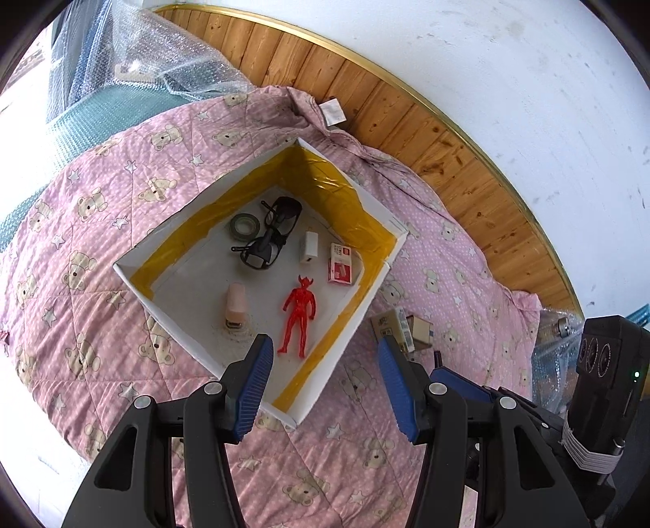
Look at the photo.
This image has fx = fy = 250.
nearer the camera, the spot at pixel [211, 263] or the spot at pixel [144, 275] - The spot at pixel [144, 275]
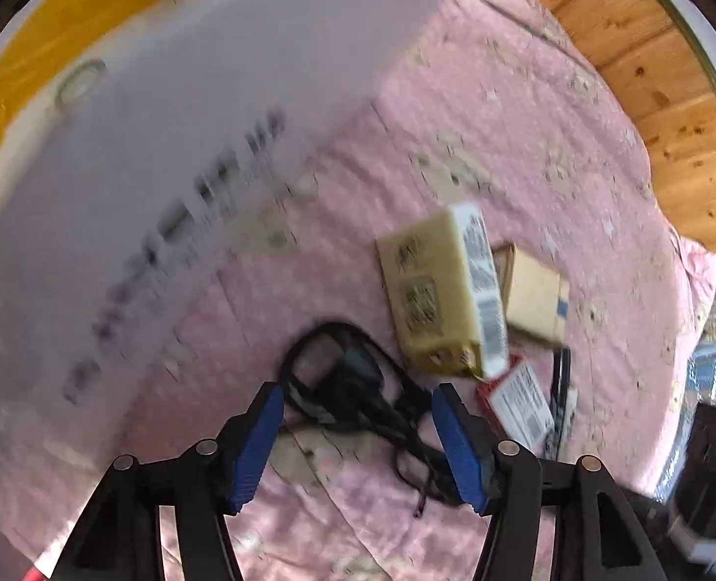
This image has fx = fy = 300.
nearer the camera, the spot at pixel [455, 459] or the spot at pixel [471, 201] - The spot at pixel [455, 459]
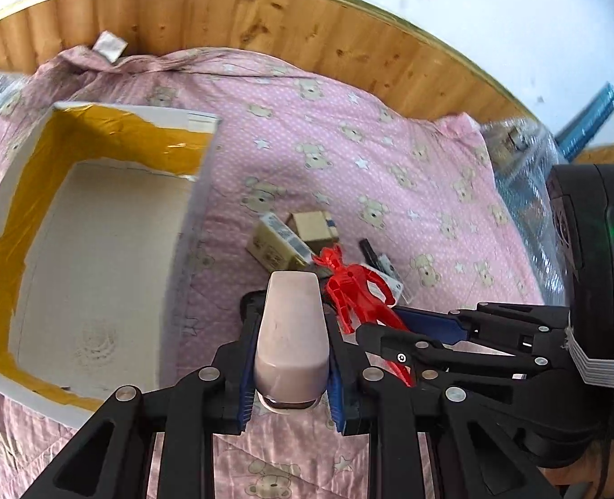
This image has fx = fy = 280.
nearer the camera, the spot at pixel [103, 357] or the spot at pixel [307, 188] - The spot at pixel [103, 357]
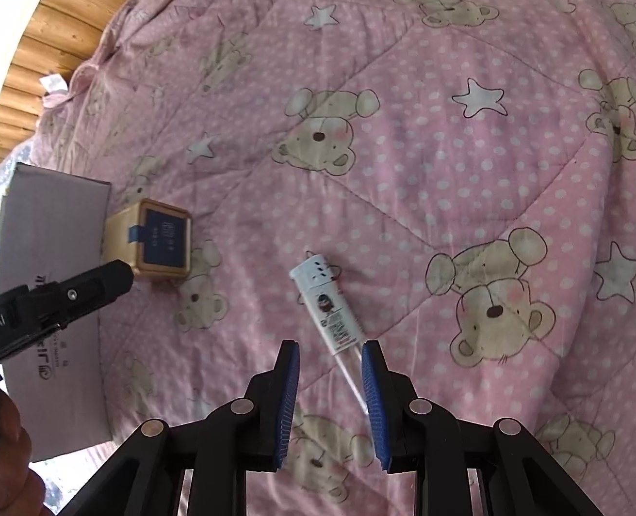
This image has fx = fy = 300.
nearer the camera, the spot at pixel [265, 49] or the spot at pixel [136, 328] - The spot at pixel [265, 49]
